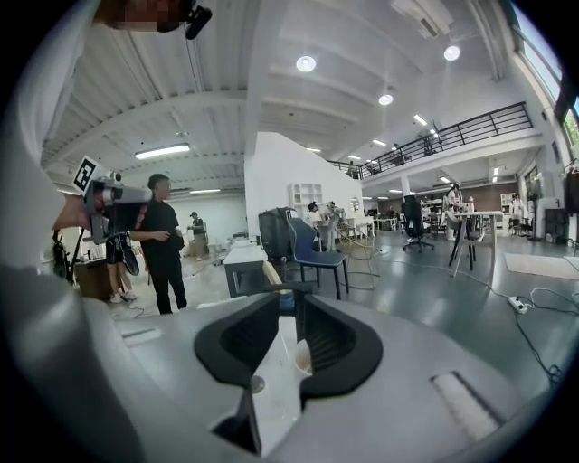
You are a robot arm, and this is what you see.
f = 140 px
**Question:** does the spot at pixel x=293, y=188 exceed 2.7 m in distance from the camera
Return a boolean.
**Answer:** True

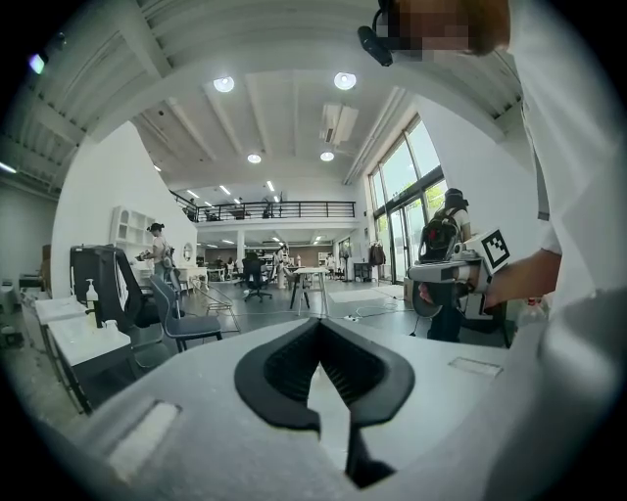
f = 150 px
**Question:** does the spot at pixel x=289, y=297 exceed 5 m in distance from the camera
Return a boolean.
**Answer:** False

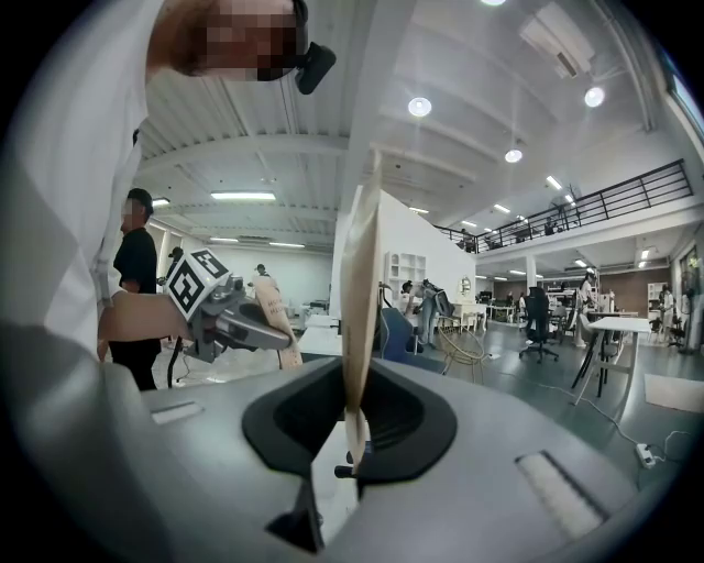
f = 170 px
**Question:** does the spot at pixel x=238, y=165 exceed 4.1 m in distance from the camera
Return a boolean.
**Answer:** False

